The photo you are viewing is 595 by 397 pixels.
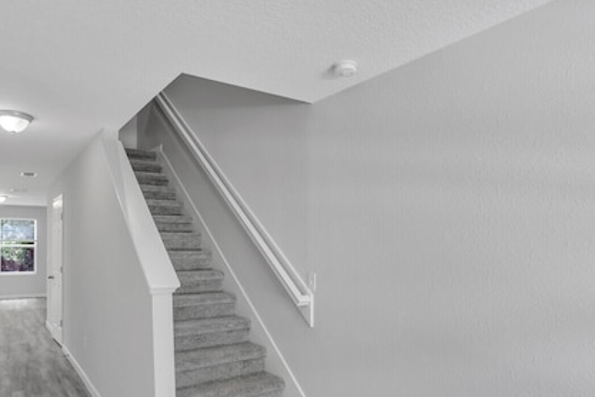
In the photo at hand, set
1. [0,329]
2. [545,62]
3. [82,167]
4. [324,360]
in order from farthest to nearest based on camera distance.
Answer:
[0,329]
[82,167]
[324,360]
[545,62]

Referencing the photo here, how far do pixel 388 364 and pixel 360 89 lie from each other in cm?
155

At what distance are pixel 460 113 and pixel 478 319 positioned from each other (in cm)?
93

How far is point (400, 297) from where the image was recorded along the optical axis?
7.85ft

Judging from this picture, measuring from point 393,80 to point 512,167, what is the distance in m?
0.83

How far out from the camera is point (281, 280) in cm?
312

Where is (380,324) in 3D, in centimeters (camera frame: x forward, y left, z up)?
(249, -45, -70)

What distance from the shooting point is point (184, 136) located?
4.52m

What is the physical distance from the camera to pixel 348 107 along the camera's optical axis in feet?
9.12

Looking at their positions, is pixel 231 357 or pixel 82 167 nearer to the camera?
pixel 231 357

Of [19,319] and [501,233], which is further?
[19,319]

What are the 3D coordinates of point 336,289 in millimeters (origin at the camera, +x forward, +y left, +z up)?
(2788, -233, -560)

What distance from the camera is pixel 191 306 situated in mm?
3536

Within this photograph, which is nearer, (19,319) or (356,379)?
(356,379)

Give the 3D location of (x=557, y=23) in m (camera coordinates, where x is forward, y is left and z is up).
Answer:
(1.89, -0.99, 0.66)

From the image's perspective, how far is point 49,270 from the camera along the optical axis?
21.8 feet

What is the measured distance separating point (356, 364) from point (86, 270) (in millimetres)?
2736

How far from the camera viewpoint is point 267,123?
3.48 meters

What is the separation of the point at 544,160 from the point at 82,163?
155 inches

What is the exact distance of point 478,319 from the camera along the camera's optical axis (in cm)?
204

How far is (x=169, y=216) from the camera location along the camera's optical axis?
15.0 feet

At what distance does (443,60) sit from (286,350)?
83.0 inches

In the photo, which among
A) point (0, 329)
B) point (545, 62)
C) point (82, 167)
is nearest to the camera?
point (545, 62)
